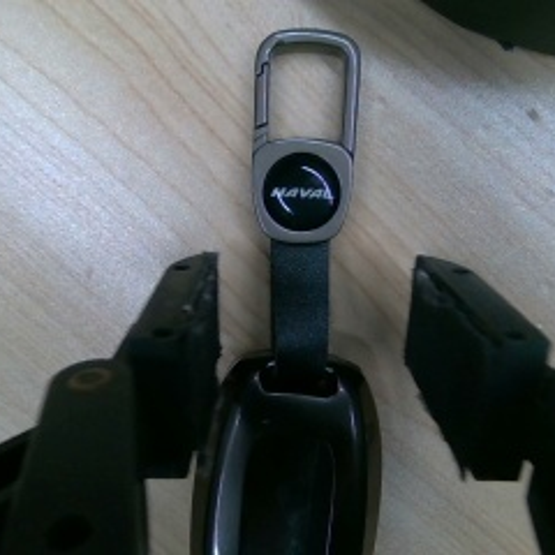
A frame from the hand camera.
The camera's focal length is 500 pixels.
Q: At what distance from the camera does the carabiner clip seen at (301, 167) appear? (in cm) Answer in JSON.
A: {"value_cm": 10.1}
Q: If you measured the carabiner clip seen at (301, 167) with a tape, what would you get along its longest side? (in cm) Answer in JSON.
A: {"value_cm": 4.3}
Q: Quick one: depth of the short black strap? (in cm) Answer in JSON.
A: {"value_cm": 10.5}
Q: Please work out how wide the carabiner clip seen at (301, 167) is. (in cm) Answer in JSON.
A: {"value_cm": 2.1}
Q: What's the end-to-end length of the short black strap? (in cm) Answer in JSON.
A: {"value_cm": 2.8}
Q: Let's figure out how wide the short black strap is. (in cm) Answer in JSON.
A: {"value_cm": 1.1}
